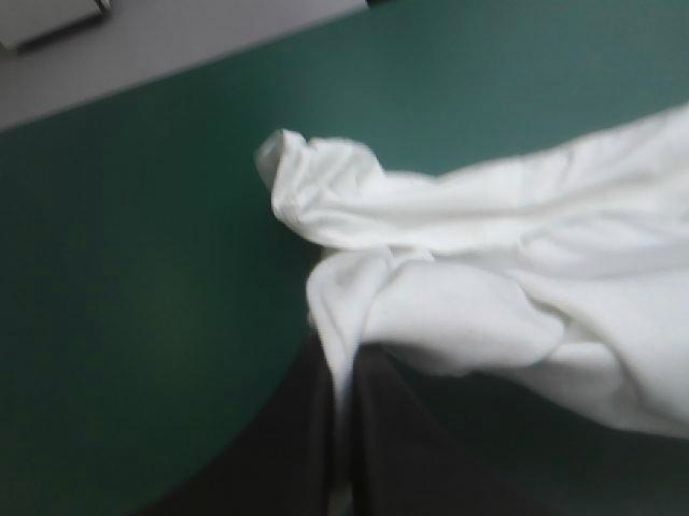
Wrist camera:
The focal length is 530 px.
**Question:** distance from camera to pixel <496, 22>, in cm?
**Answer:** About 55.0 centimetres.

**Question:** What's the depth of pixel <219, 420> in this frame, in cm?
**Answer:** About 42.3 centimetres.

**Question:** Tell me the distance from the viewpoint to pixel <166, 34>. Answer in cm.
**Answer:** About 199.5 centimetres.

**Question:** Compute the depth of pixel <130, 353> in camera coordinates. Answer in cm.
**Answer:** About 46.7 centimetres.

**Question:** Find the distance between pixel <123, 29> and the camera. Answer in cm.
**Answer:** About 205.7 centimetres.

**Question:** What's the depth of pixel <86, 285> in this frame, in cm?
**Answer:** About 50.9 centimetres.

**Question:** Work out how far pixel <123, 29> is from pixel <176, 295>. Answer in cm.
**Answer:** About 190.5 centimetres.

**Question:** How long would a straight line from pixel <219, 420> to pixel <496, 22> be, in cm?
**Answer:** About 46.4 centimetres.

